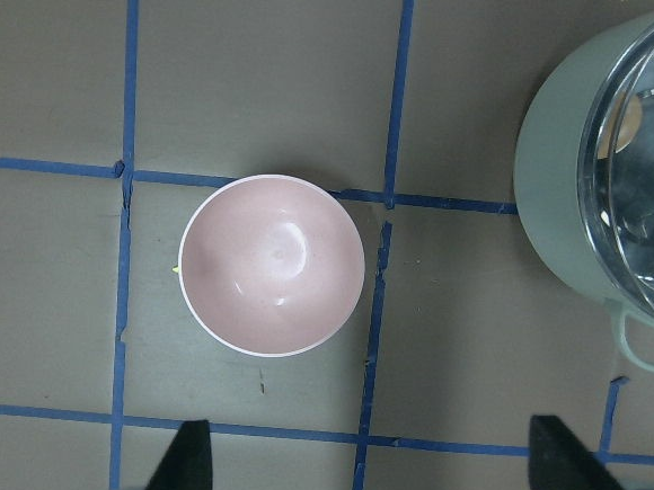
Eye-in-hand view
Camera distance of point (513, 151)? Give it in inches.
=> Around 19 inches
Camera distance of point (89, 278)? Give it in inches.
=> Around 19 inches
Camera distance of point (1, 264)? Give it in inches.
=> Around 19 inches
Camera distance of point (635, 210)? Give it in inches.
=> Around 17 inches
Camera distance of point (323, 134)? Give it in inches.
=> Around 19 inches
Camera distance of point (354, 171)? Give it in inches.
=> Around 19 inches
